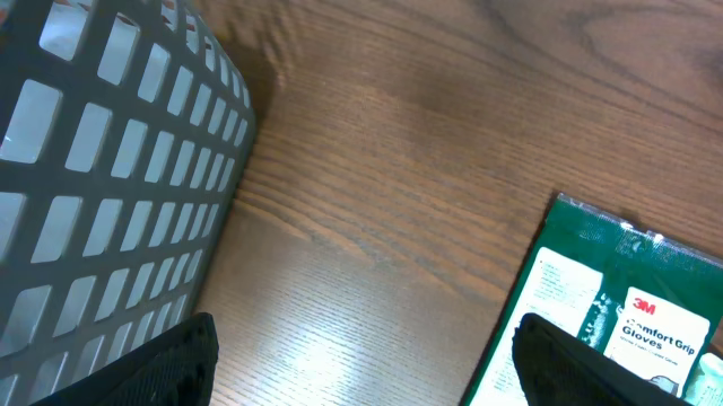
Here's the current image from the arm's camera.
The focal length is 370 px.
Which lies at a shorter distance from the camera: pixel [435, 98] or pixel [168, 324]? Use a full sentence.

Of the two, pixel [435, 98] and pixel [168, 324], the one nearest the camera is pixel [168, 324].

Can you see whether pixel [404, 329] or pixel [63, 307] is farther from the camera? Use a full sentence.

Of the two, pixel [404, 329] and pixel [63, 307], the farther is pixel [404, 329].

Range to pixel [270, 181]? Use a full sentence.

The camera depth at pixel [270, 181] is 33 centimeters.

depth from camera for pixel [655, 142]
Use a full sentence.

Pixel [655, 142] appears at a camera distance of 30 centimeters.

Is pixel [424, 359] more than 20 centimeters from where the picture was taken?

yes

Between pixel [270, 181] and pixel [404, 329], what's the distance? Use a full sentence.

Measured in 3D, the distance from pixel [270, 181] to pixel [404, 329] is 17 centimeters.

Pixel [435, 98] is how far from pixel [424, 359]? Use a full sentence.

The 3D distance between pixel [424, 359] and pixel [435, 98] comes to 22 centimeters.

